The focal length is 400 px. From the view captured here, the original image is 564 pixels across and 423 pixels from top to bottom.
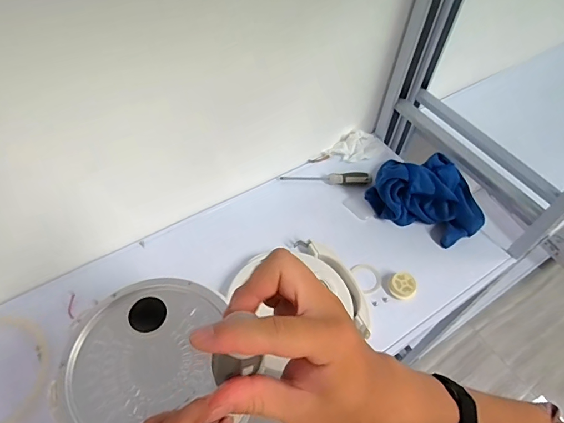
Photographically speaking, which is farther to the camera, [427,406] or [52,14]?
[52,14]

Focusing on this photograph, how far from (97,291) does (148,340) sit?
0.282 meters

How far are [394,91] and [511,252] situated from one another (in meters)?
0.397

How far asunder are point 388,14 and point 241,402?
28.27 inches

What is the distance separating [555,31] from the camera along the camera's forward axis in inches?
24.45

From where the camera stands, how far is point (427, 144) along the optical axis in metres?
0.934

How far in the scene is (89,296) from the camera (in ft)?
2.170

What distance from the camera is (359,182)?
833 millimetres

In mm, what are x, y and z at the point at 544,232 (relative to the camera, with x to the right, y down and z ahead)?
(480, 39, 734)

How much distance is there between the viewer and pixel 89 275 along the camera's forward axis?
0.685m

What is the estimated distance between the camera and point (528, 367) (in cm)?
168.2

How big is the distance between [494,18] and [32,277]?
3.107 ft

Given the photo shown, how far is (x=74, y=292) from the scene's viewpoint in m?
0.662

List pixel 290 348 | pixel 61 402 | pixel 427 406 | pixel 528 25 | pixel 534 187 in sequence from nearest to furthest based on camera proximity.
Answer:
pixel 290 348
pixel 427 406
pixel 61 402
pixel 528 25
pixel 534 187

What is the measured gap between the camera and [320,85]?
2.703 feet

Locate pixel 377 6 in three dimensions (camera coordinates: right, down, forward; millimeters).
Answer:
(171, -368, 720)

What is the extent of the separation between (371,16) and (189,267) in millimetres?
568

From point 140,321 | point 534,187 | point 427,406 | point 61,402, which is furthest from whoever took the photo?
point 534,187

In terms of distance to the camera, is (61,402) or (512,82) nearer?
(61,402)

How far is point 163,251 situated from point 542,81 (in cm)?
72.5

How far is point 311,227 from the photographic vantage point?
0.806 m

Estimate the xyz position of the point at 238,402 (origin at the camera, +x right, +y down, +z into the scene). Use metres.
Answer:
(-0.024, 0.108, 0.227)
